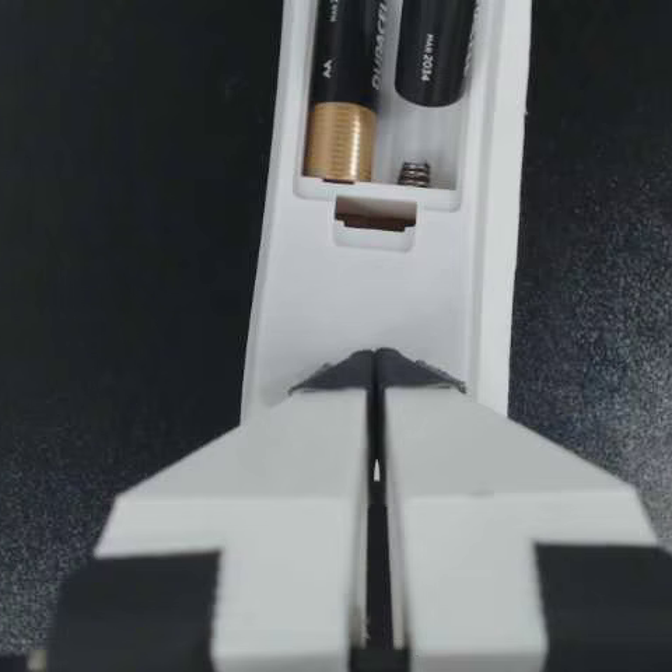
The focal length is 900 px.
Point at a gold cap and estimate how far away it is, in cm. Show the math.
Location: (342, 126)
Edges: (337, 179), (344, 103)
Span in the image = sqrt((344 - 337)**2 + (179 - 103)**2) = 76 px
Real span ~ 1.6 cm
Distance from the camera = focal length * real span / span in the image = 900 * 1.6 / 76 = 18.9 cm
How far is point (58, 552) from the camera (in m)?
0.188
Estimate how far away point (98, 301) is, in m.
0.194
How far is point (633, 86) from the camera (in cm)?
19.9
